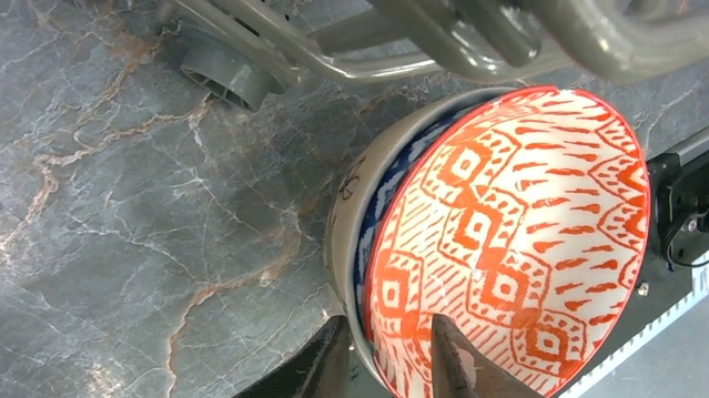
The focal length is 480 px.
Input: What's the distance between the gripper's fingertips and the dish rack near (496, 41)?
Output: 10.6 cm.
